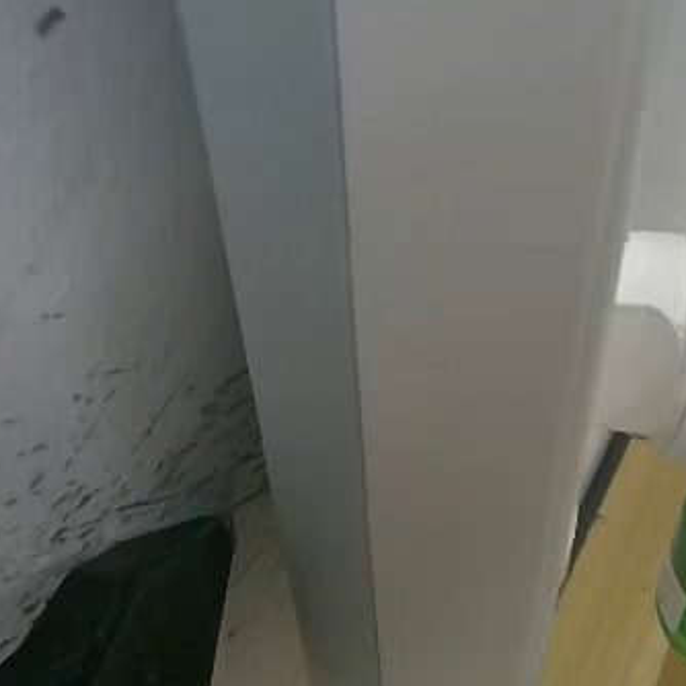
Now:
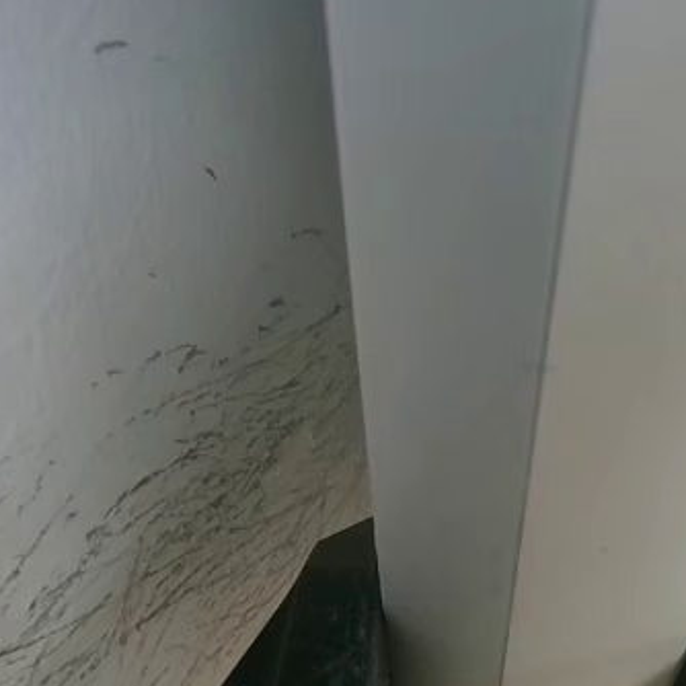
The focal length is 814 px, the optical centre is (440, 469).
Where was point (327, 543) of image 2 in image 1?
on the gripper
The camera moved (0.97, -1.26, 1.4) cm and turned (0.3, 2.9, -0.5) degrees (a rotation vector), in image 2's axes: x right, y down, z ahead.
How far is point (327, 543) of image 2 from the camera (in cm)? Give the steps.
Same point in image 1: it moves with the camera, so can't triangulate
Depth ≈ 8.2 cm
